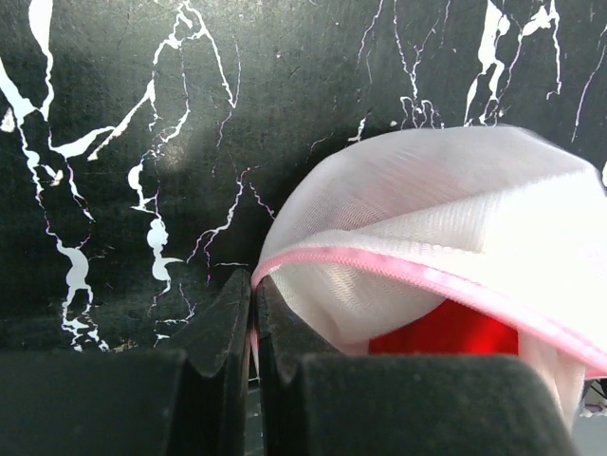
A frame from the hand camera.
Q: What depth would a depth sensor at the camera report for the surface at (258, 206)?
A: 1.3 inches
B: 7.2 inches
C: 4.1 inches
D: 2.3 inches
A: B
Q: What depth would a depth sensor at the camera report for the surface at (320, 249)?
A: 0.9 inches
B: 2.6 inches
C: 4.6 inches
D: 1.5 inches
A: C
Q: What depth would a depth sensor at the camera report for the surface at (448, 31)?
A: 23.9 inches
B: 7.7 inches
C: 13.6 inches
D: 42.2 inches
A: B
